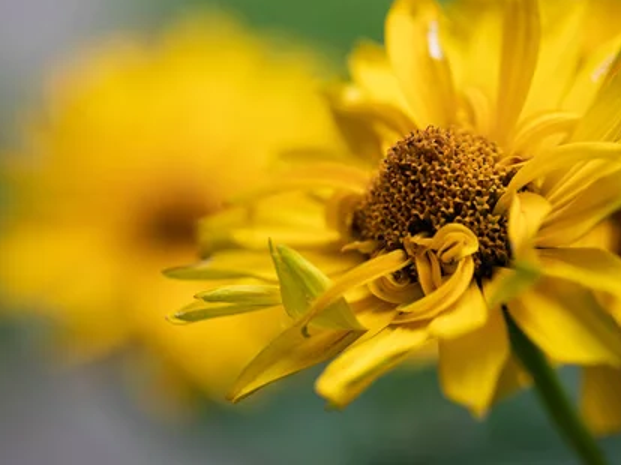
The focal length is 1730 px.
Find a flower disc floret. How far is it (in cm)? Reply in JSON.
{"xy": [437, 192], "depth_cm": 19.8}
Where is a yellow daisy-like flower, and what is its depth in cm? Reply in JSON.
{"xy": [456, 201], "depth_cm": 19.8}
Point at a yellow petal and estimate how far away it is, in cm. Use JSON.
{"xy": [516, 57], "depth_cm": 20.2}
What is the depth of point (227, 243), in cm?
20.7
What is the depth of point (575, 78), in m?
0.206
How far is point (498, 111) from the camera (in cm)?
20.6
